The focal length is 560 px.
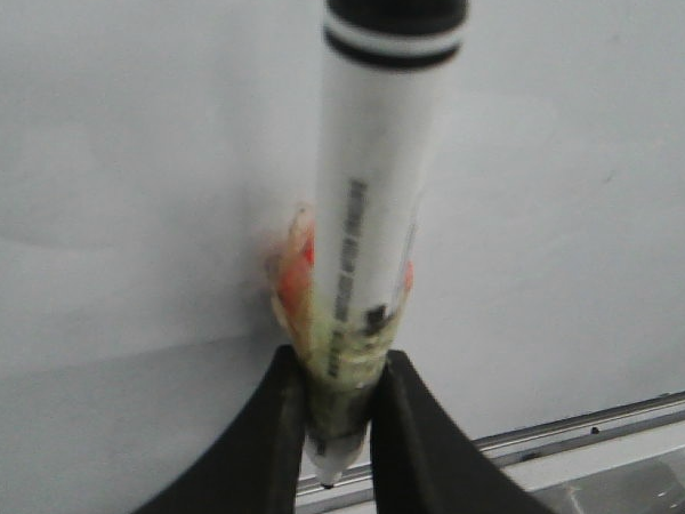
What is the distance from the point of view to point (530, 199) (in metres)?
0.13

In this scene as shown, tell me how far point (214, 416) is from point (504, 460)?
0.14 metres

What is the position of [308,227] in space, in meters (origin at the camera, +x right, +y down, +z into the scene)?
(-0.007, -0.006, 0.112)

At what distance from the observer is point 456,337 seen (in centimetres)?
16.0

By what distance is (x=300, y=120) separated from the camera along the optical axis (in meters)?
0.10

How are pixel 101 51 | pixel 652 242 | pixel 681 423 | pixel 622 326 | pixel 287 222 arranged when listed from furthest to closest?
pixel 681 423, pixel 622 326, pixel 652 242, pixel 287 222, pixel 101 51

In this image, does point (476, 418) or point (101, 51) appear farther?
point (476, 418)

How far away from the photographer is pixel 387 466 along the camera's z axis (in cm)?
9.4

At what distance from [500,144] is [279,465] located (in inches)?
2.91

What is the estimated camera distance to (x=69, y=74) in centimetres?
7.9

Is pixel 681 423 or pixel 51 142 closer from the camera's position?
pixel 51 142

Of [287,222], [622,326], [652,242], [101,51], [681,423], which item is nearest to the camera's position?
[101,51]

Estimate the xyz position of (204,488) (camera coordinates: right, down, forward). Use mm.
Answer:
(-16, 27, 68)

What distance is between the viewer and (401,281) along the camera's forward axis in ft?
0.44

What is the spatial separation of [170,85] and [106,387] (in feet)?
0.26

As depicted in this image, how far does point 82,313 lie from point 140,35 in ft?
0.19

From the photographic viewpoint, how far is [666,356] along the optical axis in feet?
0.70

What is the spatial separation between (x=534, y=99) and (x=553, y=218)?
1.45 inches

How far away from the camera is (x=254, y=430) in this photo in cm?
8.2

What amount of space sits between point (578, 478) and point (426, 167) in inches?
8.77

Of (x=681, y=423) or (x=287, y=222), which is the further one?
(x=681, y=423)

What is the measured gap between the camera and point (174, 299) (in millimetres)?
117

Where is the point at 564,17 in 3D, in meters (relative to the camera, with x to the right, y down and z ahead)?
(0.038, -0.041, 0.095)
